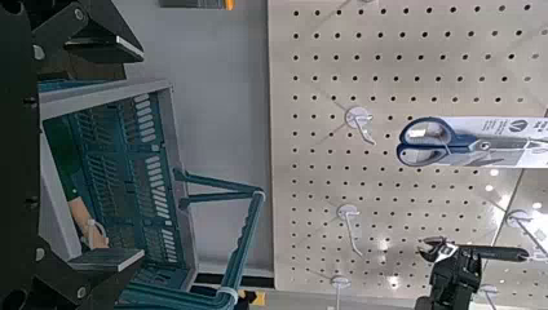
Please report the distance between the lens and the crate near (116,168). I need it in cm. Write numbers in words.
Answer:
thirty-nine centimetres
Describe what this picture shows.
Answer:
A sideways view of a pegboard display with packaged scissors and a black tool hanging near metal hooks, beside a teal and grey shopping basket, with black gripper parts at the left edge.
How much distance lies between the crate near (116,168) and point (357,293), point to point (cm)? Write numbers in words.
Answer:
fifty-one centimetres
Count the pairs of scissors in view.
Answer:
One pair
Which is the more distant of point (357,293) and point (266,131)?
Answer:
point (357,293)
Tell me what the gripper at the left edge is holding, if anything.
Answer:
Nothing visible
